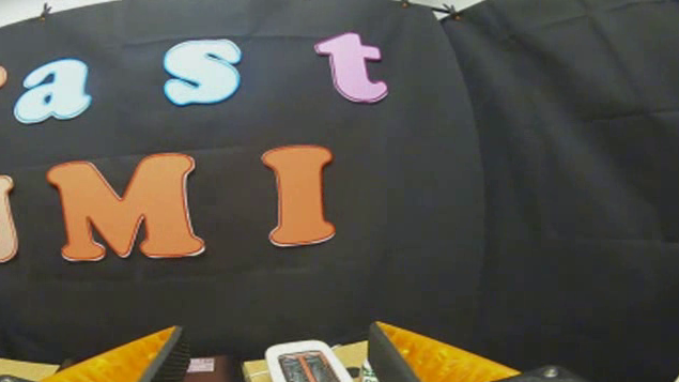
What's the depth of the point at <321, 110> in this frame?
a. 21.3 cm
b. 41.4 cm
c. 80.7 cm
c.
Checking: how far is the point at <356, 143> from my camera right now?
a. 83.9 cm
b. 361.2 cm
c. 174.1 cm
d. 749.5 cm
a.
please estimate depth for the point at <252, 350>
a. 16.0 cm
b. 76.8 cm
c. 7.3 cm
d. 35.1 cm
b.
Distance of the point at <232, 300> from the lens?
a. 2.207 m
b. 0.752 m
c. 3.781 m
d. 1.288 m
b.
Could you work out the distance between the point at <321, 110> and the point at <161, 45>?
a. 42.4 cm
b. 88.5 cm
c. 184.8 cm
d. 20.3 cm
a.
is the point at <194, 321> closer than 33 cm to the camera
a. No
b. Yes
a.
